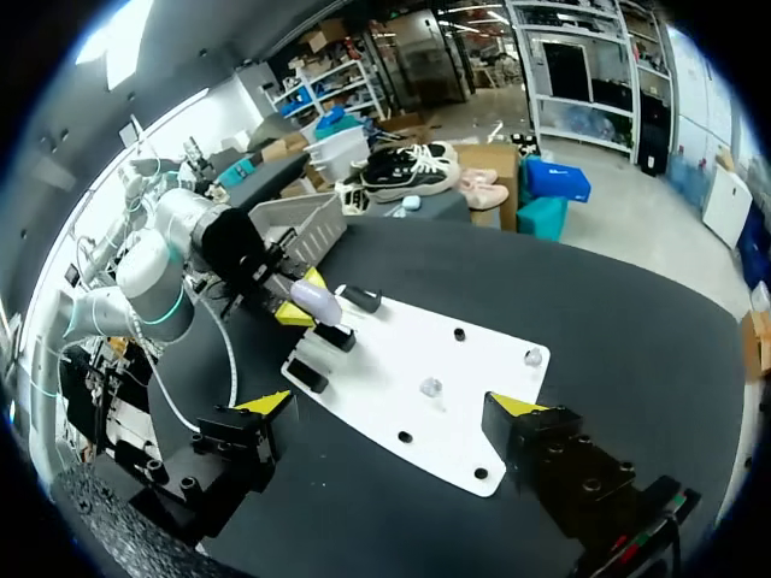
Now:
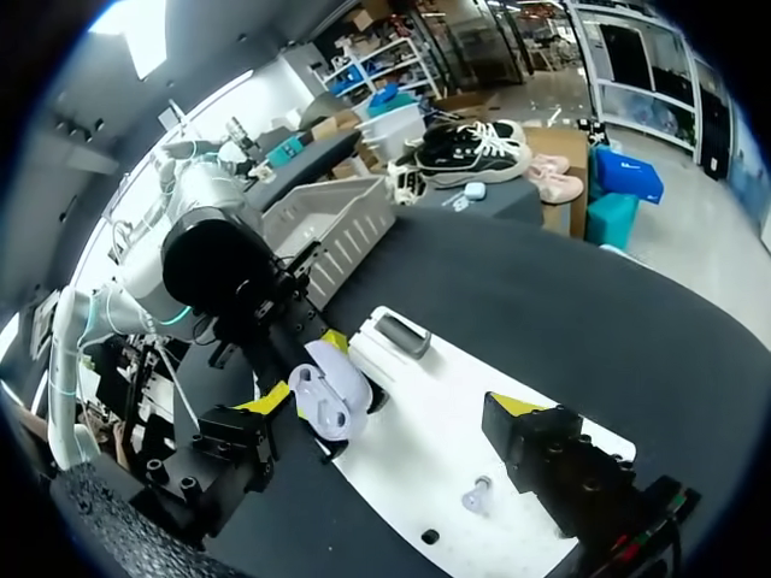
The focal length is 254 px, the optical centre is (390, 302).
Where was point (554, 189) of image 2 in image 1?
[481, 197]
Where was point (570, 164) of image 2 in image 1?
[498, 175]
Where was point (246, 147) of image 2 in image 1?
[201, 167]
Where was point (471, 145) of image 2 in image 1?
[408, 164]
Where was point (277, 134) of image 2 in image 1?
[227, 155]
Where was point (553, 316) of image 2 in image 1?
[467, 275]
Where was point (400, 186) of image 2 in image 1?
[347, 202]
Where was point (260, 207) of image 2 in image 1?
hidden
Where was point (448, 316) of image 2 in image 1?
[392, 285]
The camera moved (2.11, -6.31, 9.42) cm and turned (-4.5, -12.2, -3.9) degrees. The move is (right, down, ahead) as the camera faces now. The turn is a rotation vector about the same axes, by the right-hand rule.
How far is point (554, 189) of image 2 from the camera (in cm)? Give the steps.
Match in image 1: (481, 197)
Lens distortion: too large to triangulate
Estimated depth ~ 54.3 cm
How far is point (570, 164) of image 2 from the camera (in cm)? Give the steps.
Match in image 1: (498, 175)
Lens distortion: too large to triangulate
Estimated depth ~ 62.0 cm
